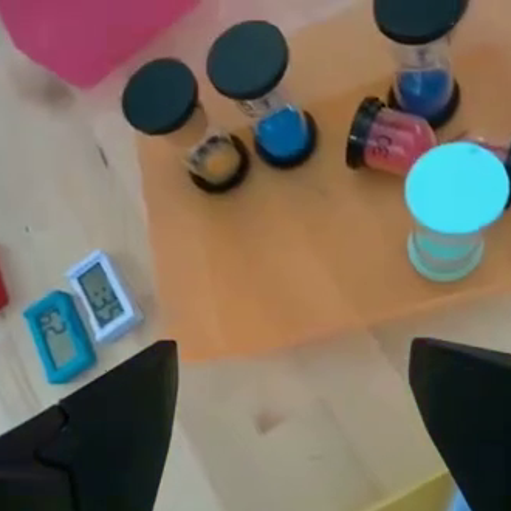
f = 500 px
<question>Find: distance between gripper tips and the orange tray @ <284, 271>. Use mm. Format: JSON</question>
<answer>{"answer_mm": 237}</answer>
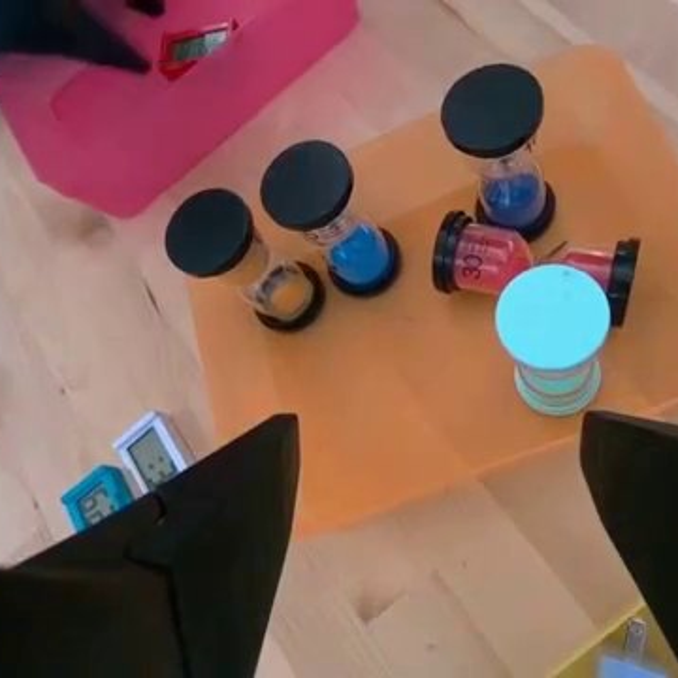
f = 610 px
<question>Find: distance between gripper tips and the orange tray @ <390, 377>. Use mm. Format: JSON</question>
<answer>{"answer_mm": 247}</answer>
